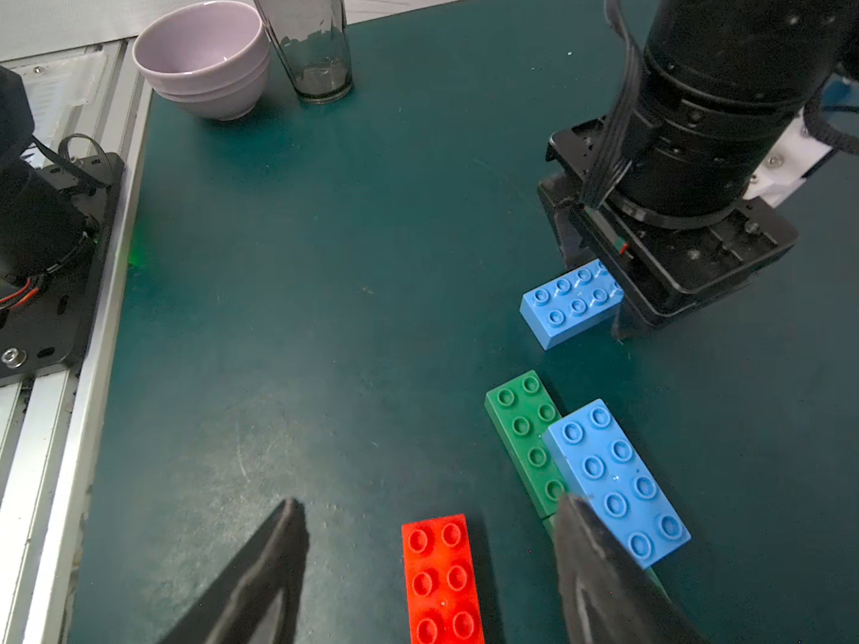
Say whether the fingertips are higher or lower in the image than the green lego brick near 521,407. lower
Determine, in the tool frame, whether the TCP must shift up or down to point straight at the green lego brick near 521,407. down
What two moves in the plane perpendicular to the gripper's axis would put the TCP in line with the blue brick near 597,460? right 85 mm, then down 68 mm
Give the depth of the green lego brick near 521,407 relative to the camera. 234 mm
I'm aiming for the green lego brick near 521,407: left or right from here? right
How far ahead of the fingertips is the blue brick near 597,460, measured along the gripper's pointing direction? 83 mm
